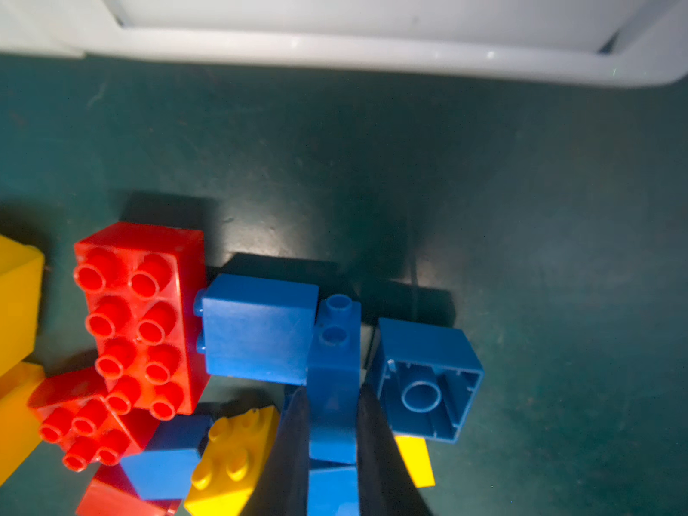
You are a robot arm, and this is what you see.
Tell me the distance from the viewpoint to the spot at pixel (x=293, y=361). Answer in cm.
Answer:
~10.2 cm
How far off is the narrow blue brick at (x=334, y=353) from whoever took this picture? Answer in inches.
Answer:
~3.5 in
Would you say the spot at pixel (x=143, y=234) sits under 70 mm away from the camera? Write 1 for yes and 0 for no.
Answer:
0
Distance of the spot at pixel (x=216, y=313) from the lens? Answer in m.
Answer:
~0.095 m
